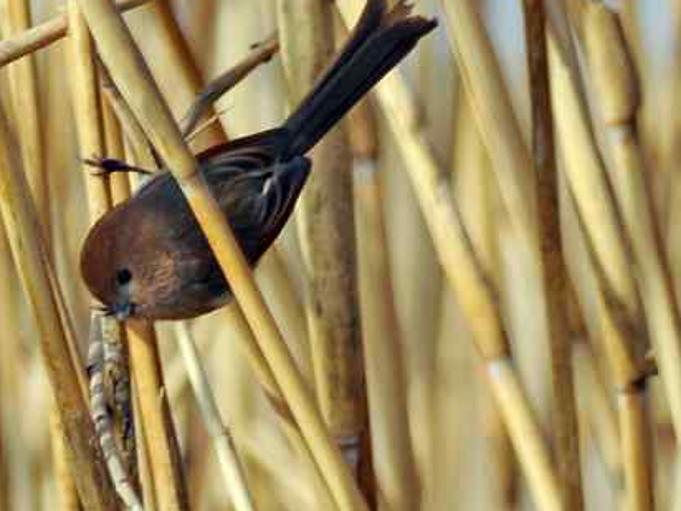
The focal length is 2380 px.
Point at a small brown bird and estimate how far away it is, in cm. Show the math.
Location: (240, 181)
Endpoints: (104, 310), (428, 19)
Size in the image = √((428 − 104)² + (310 − 19)²) = 435 px
Actual size ≈ 12.6 cm
Depth = focal length × actual size / size in the image = 2380 × 12.6 / 435 = 68.9 cm
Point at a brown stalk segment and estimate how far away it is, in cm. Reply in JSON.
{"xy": [466, 280], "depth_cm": 63.0}
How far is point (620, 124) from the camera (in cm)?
65.8
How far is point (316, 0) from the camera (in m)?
0.590
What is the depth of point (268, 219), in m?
0.725
